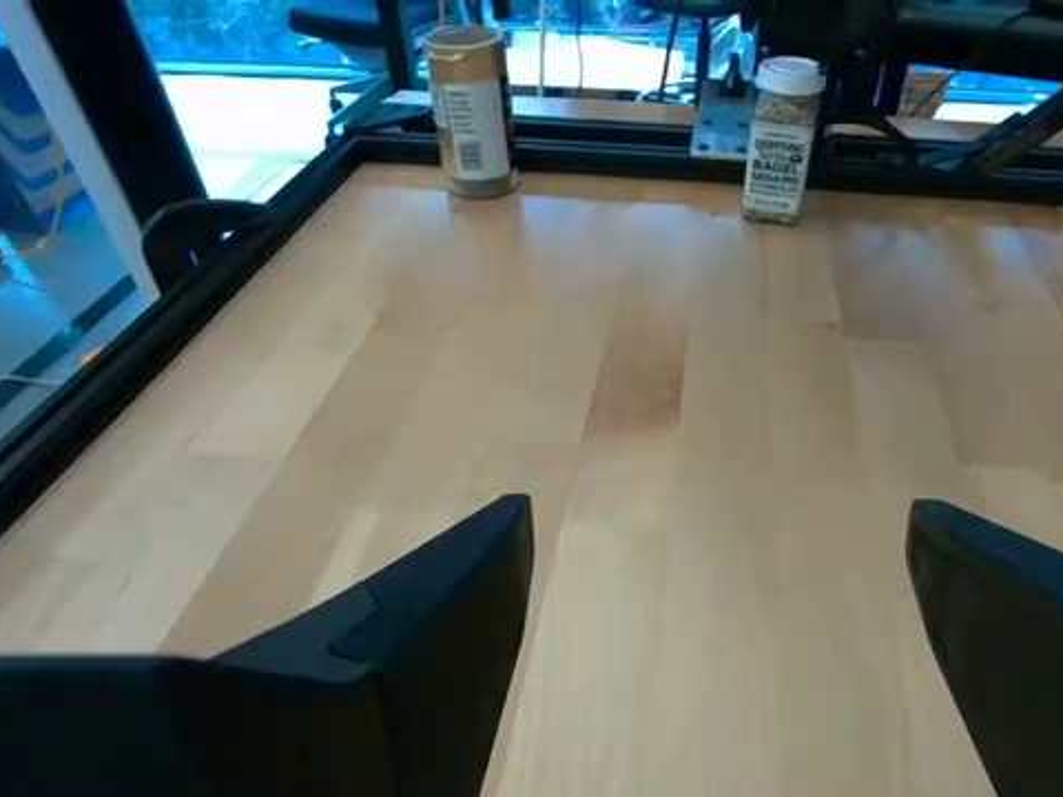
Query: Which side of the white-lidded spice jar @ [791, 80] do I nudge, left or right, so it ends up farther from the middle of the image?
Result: left
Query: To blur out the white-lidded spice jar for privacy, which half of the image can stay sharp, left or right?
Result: left
